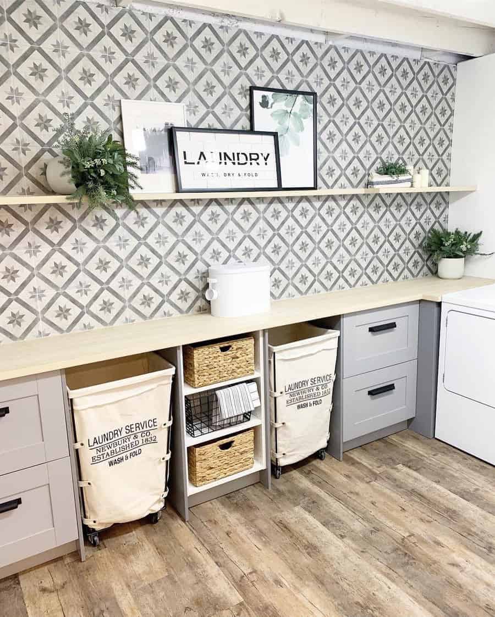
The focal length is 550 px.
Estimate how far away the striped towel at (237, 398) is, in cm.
254.9
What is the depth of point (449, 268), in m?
3.641
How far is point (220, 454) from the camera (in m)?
2.588
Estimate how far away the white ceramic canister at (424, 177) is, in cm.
340.4
